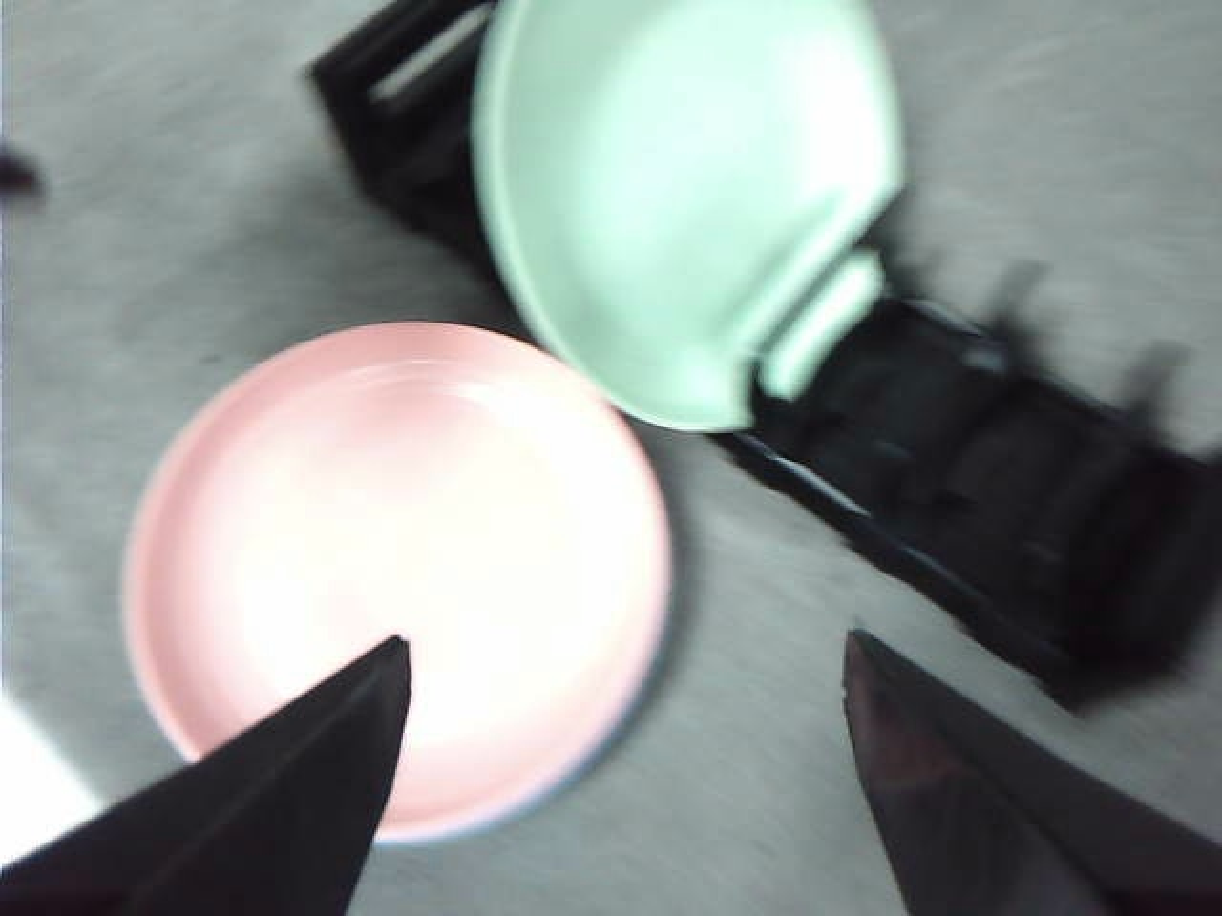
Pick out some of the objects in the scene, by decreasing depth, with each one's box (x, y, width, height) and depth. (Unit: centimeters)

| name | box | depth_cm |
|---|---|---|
| pink plate | [124, 323, 546, 517] | 36.4 |
| green plate | [474, 0, 429, 431] | 34.6 |
| black dish rack | [311, 0, 911, 702] | 33.8 |

